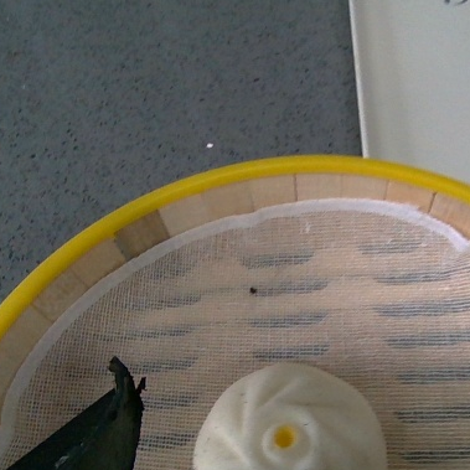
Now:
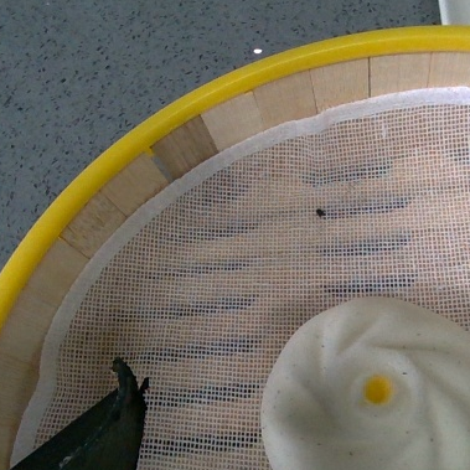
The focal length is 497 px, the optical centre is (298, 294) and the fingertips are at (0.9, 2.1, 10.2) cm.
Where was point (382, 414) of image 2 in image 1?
[287, 456]
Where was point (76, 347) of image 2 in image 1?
[34, 399]
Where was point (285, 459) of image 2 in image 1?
out of view
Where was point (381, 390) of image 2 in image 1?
[287, 437]
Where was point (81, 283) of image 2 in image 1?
[43, 343]
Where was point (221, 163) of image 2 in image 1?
[172, 246]
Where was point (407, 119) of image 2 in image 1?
[325, 219]
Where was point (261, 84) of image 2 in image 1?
[208, 189]
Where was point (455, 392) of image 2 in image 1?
[345, 440]
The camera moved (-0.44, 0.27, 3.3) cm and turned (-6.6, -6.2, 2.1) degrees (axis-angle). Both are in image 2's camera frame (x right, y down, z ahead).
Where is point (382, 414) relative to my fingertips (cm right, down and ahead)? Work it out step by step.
In image 1: (287, 456)
Lens distortion: small
With the camera's turn undone = (287, 456) rotated by (6.6, 6.2, -2.1) degrees = (345, 394)
Disparity in x = 345 - 382 = -37 px
Pixels from centre = 345 - 298 = 47 px
Depth = (focal length * move right - pixels from centre * move ahead) / disparity = (497 * (-0.44) - 47 * 3.3) / (-37) = (-218.68 - 155.1) / (-37) = -373.78 / (-37) = 10.1 cm
Right of the camera = (x - centre x) * depth / focal length = (382 - 298) * 10.1 / 497 = 1.7 cm
Down from the camera = (y - centre y) * depth / focal length = (414 - 294) * 10.1 / 497 = 2.4 cm
From the fingertips = (right, down, depth) - fingertips = (1.7, 2.4, 10.1) - (0.9, 2.1, 10.2) = (0.8, 0.3, -0.1) cm
Would closing now pinch that exact spot? yes
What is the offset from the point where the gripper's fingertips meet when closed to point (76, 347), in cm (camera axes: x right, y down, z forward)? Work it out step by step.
In image 1: (34, 399)
Lens distortion: small
With the camera's turn undone = (34, 399) rotated by (6.6, 6.2, -2.1) degrees = (106, 345)
Disparity in x = 106 - 76 = 30 px
Pixels from centre = 106 - 298 = -192 px
Depth = (focal length * move right - pixels from centre * move ahead) / disparity = (497 * (-0.44) - (-192) * 3.3) / 30 = (-218.68 - (-633.6)) / 30 = 414.92 / 30 = 13.8 cm
Right of the camera = (x - centre x) * depth / focal length = (76 - 298) * 13.8 / 497 = -6.2 cm
Down from the camera = (y - centre y) * depth / focal length = (347 - 294) * 13.8 / 497 = 1.5 cm
From the fingertips = (right, down, depth) - fingertips = (-6.2, 1.5, 13.8) - (0.9, 2.1, 10.2) = (-7.1, -0.6, 3.6) cm
Would closing now pinch that exact spot? no
